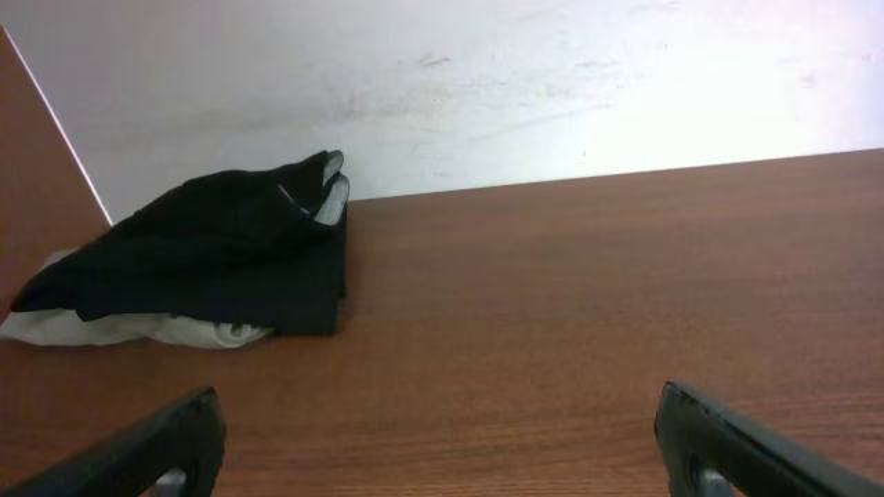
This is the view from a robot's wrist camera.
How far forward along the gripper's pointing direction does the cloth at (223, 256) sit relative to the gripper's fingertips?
approx. 11.2 in
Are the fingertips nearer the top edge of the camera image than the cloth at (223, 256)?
no
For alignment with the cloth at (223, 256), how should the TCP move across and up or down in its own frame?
7.8 in left, then 4.3 in down
